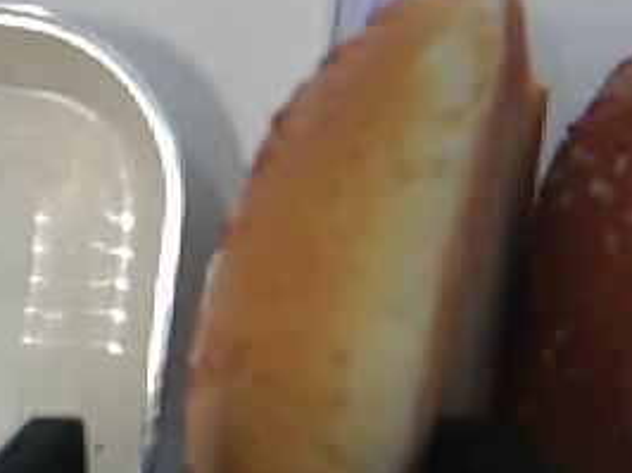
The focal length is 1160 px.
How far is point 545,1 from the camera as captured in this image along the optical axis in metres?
0.201

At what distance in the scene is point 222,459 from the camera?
0.112m

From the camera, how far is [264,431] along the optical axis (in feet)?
0.354

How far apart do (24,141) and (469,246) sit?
113 mm

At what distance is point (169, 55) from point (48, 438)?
10.4 centimetres

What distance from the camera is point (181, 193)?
0.580ft

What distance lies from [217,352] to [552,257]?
0.138 ft

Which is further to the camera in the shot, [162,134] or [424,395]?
[162,134]

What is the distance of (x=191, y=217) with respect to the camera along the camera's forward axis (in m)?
0.198

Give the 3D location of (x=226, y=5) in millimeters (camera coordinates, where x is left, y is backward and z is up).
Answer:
(16, -201, 40)

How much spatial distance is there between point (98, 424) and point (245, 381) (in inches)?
3.77

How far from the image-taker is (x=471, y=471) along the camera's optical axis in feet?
0.342

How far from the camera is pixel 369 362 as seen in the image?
4.07 inches

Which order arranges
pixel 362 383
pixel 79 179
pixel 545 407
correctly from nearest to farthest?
pixel 362 383 → pixel 545 407 → pixel 79 179

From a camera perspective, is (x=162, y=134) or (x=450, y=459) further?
(x=162, y=134)

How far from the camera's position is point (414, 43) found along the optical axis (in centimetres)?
12.0

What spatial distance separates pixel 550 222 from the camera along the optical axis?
138mm

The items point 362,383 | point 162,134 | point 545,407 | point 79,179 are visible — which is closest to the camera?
point 362,383

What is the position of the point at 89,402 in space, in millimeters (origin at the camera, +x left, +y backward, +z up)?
(39, -199, -29)

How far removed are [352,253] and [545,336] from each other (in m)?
0.035

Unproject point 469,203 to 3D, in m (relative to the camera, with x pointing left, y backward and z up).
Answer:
(-0.014, -0.107, 0.003)

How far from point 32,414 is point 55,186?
4.0cm

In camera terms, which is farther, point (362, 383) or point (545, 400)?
point (545, 400)
